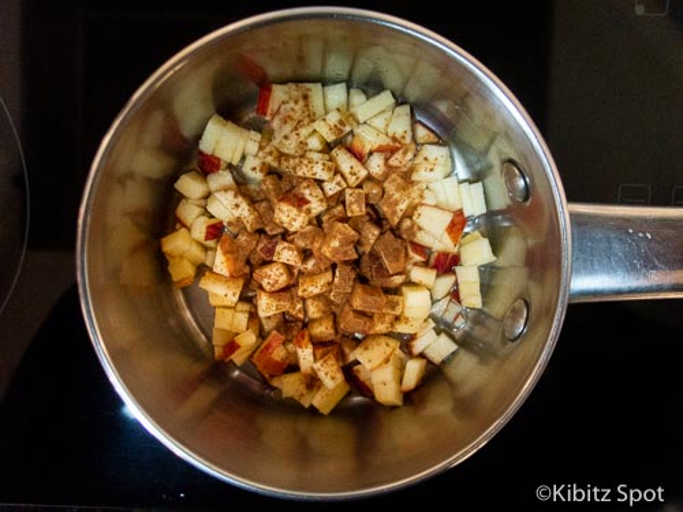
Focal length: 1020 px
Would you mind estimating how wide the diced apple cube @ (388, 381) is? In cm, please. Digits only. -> 1.1
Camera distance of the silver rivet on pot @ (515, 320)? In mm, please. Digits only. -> 367
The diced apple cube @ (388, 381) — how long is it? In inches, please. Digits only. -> 0.7
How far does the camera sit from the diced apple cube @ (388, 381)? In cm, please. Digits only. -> 37.7
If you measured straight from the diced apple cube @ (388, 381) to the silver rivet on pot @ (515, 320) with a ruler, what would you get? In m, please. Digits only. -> 0.052
